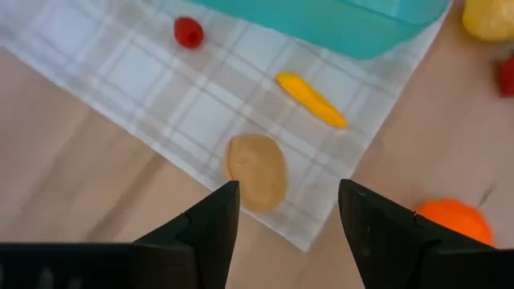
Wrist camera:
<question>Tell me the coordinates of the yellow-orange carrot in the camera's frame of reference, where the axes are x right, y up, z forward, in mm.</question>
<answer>40, 37, 204</answer>
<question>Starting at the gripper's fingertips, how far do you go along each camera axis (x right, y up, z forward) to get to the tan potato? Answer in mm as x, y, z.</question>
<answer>-12, 3, 67</answer>
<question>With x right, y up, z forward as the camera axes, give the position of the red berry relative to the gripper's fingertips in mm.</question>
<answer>-67, 109, 94</answer>
